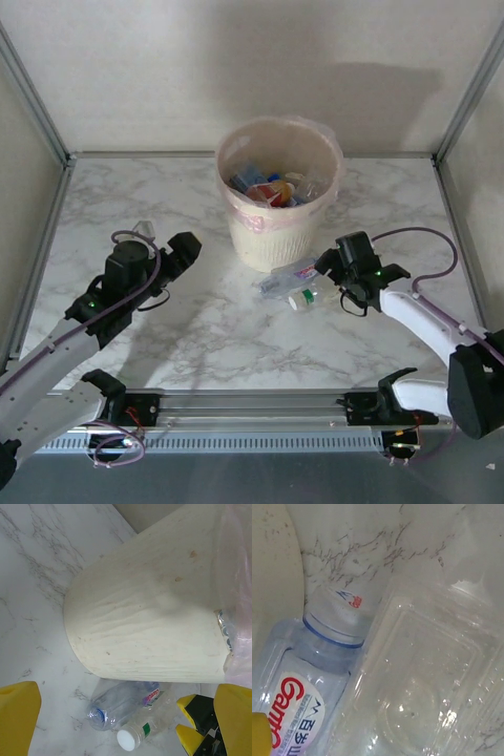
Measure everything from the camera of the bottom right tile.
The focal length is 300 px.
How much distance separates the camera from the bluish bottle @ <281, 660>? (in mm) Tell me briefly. The distance between the lens and the bluish bottle @ <281, 660> is 137 mm.
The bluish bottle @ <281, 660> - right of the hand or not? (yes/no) No
